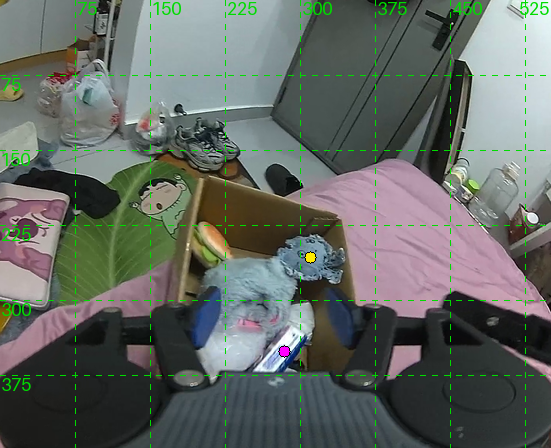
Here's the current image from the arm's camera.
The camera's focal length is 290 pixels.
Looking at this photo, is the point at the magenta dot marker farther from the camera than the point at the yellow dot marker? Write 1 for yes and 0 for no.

0

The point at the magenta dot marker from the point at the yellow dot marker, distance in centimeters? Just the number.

10.1

